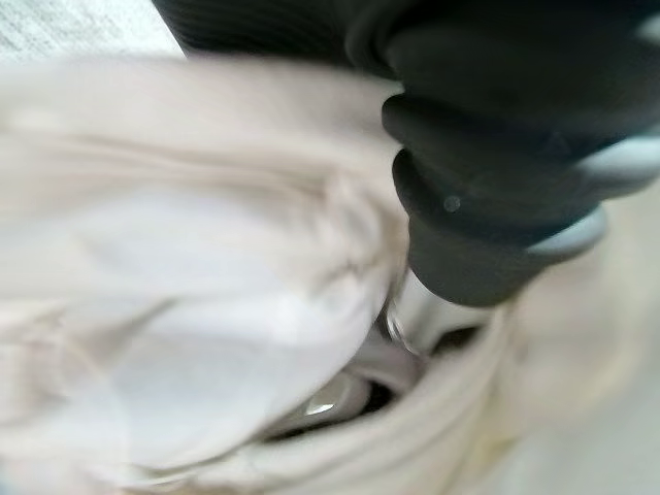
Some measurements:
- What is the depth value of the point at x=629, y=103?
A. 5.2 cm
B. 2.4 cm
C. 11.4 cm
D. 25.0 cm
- A. 5.2 cm
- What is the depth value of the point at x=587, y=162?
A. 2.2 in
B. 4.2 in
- A. 2.2 in
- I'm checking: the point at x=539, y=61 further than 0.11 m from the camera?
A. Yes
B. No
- B. No
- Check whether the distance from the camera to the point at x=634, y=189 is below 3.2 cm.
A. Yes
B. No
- B. No
